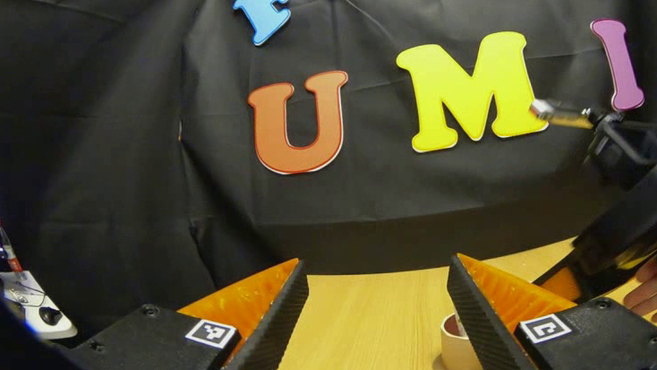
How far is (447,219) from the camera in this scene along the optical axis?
0.613 metres

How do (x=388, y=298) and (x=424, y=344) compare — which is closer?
(x=424, y=344)

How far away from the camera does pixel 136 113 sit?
2.045 ft

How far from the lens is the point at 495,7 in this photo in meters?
0.541

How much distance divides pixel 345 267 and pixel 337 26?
2.434 ft

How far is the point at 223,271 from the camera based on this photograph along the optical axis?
0.765 meters

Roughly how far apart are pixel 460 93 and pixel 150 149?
2.673 feet

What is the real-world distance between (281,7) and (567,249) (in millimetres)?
1142

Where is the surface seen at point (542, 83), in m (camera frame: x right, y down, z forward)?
(0.529, -0.271, 0.521)

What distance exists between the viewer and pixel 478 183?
0.590 metres

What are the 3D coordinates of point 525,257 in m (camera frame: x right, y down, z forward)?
(0.462, 0.225, 0.558)

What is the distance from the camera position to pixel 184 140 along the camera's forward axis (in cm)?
74.7

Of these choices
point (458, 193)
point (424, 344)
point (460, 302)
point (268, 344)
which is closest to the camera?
point (268, 344)

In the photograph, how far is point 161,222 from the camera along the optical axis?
66.2 cm

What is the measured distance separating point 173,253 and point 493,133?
887 mm

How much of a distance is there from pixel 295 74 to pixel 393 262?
611 mm

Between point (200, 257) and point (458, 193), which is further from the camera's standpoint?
point (200, 257)

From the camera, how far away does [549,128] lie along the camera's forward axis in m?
0.526

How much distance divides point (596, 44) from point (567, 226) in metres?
0.583

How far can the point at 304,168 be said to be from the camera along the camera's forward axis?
709mm

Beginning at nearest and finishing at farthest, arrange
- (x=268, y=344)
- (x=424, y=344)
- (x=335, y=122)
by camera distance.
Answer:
(x=268, y=344)
(x=424, y=344)
(x=335, y=122)

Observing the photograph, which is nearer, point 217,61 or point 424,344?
point 424,344

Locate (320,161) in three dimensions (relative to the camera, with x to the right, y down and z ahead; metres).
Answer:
(-0.019, -0.064, 0.697)
